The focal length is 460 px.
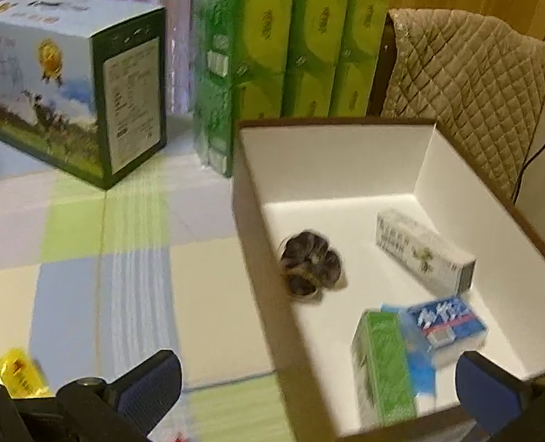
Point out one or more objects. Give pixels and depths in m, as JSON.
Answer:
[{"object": "green carton", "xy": [384, 376], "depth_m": 0.330}, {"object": "dark scrunchie", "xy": [310, 263], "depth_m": 0.441}, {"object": "white carton", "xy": [425, 251], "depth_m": 0.447}, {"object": "yellow packet", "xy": [18, 372], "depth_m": 0.338}, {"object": "green-and-white carton", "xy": [74, 87], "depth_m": 0.462}, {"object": "blue tissue pack", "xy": [446, 325], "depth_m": 0.389}]

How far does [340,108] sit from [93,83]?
1.105ft

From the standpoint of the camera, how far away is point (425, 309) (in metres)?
0.401

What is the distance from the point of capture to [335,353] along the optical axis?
40.6 cm

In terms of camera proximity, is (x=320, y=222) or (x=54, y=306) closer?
(x=54, y=306)

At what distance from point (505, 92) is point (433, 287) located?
532 mm

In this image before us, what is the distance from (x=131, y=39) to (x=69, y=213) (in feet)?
0.687

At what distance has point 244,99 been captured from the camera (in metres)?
0.526

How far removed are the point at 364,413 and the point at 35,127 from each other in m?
0.507

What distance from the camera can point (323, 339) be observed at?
41.8cm

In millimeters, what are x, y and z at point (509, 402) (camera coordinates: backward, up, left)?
(-92, -42, -55)

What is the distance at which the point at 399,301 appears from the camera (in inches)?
18.04

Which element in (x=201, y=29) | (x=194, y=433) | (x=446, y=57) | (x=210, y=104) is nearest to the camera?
(x=194, y=433)

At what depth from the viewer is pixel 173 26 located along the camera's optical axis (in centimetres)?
129.1

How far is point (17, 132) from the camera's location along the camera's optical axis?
0.562 m

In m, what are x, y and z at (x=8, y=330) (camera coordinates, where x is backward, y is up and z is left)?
(-0.384, -0.099, 0.255)

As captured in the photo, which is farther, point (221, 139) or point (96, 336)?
point (221, 139)

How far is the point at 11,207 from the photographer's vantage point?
1.668ft
